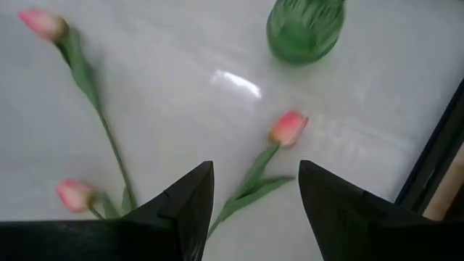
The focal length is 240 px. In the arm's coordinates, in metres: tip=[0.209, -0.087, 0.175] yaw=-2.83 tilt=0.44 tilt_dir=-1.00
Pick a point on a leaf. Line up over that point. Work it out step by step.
Leaf: at (255, 171)
Spot straight below the gripper: (259, 156)
Gap right in the picture ≈ -0.005 m
Gap up in the picture ≈ -0.017 m
Picture right, in the arm's axes = (cos(yaw), sin(yaw)) = (cos(-2.83), sin(-2.83)) = (-0.952, -0.307)
Picture up, in the arm's axes = (-sin(yaw), cos(yaw)) = (0.307, -0.952)
Move = gap right × picture right + gap up × picture up = -0.005 × (-0.952, -0.307) + (-0.017) × (0.307, -0.952) = (0.000, 0.018) m
New position = tip + move = (0.209, -0.087) + (0.000, 0.018) = (0.209, -0.069) m
Length of the move = √(0.000² + 0.018²) = 0.018 m
Lined up before the move (within 0.02 m)? 0.018 < 0.02, so yes
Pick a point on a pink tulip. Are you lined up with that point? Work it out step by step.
Pink tulip: at (286, 131)
Spot straight below the gripper: (259, 156)
Gap right in the picture ≈ 0.029 m
Gap up in the picture ≈ 0.028 m
Picture right, in the arm's axes = (cos(yaw), sin(yaw)) = (cos(-2.83), sin(-2.83)) = (-0.952, -0.307)
Picture up, in the arm's axes = (-sin(yaw), cos(yaw)) = (0.307, -0.952)
Move = gap right × picture right + gap up × picture up = 0.029 × (-0.952, -0.307) + 0.028 × (0.307, -0.952) = (-0.019, -0.036) m
New position = tip + move = (0.209, -0.087) + (-0.019, -0.036) = (0.190, -0.123) m
Length of the move = √((-0.019)² + (-0.036)²) = 0.041 m
Lined up (within 0.02 m)? 0.041 ≥ 0.02, so no
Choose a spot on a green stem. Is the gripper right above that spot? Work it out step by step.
Green stem: at (102, 117)
Spot straight below the gripper: (259, 156)
Gap right in the picture ≈ -0.208 m
Gap up in the picture ≈ 0.049 m
Picture right, in the arm's axes = (cos(yaw), sin(yaw)) = (cos(-2.83), sin(-2.83)) = (-0.952, -0.307)
Picture up, in the arm's axes = (-sin(yaw), cos(yaw)) = (0.307, -0.952)
Move = gap right × picture right + gap up × picture up = -0.208 × (-0.952, -0.307) + 0.049 × (0.307, -0.952) = (0.213, 0.017) m
New position = tip + move = (0.209, -0.087) + (0.213, 0.017) = (0.422, -0.070) m
Length of the move = √(0.213² + 0.017²) = 0.214 m
Lined up (within 0.02 m)? 0.214 ≥ 0.02, so no
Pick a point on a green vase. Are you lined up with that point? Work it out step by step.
Green vase: at (305, 21)
Spot straight below the gripper: (259, 156)
Gap right in the picture ≈ 0.040 m
Gap up in the picture ≈ 0.117 m
Picture right, in the arm's axes = (cos(yaw), sin(yaw)) = (cos(-2.83), sin(-2.83)) = (-0.952, -0.307)
Picture up, in the arm's axes = (-sin(yaw), cos(yaw)) = (0.307, -0.952)
Move = gap right × picture right + gap up × picture up = 0.040 × (-0.952, -0.307) + 0.117 × (0.307, -0.952) = (-0.002, -0.124) m
New position = tip + move = (0.209, -0.087) + (-0.002, -0.124) = (0.207, -0.211) m
Length of the move = √((-0.002)² + (-0.124)²) = 0.124 m
Lined up (within 0.02 m)? 0.124 ≥ 0.02, so no
